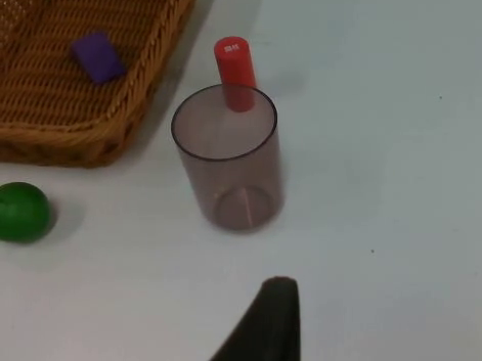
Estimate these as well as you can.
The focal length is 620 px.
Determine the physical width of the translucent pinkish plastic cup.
6.2 centimeters.

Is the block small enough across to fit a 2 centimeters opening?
No.

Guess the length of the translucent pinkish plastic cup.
10.5 centimeters.

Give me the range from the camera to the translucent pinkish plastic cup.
46.5 centimeters.

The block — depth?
55.0 centimeters.

